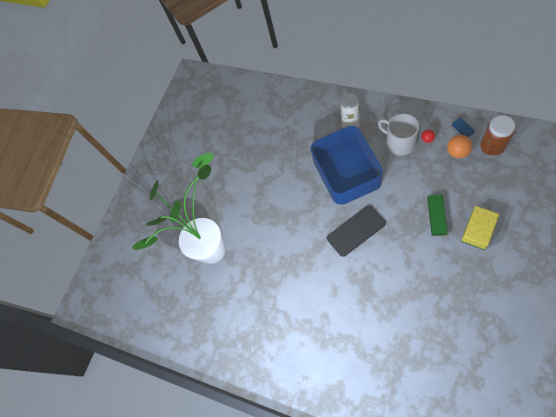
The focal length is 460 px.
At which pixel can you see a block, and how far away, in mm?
(437, 215), 1248 mm

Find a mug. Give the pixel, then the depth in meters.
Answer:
(400, 130), 1.386 meters

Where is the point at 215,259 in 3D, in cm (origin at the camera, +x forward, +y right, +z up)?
(129.7, -17.5, -14.3)

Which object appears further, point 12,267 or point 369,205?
point 12,267

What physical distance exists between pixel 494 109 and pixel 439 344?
4.467 ft

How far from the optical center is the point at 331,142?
1.381 metres

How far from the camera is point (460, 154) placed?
50.45 inches

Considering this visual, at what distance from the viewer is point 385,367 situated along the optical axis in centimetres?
114.4

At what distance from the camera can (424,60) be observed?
2.255m

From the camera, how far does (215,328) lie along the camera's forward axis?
1.257 metres

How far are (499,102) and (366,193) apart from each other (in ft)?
3.823

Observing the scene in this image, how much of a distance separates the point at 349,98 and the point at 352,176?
22.5 cm

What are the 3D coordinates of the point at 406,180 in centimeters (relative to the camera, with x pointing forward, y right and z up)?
(132.8, 37.0, 8.2)

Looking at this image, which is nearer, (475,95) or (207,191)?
(207,191)

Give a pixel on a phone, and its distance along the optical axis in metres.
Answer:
(355,230), 1.287 metres

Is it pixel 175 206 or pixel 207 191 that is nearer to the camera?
pixel 175 206

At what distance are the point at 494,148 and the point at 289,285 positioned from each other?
2.229ft

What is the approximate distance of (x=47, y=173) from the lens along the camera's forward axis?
180.9cm

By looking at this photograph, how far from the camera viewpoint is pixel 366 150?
135.4 centimetres

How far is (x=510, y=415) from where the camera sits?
1058 mm
